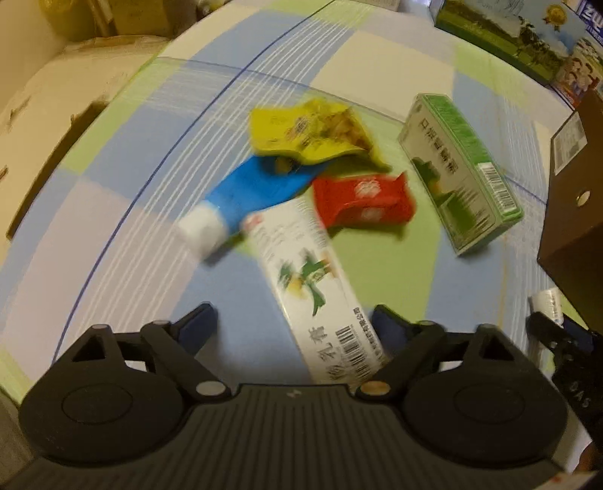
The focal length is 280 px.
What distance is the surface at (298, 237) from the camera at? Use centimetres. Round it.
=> 16
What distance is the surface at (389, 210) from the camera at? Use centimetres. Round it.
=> 17
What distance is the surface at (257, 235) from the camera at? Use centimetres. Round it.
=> 16
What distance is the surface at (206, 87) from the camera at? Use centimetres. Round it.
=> 24
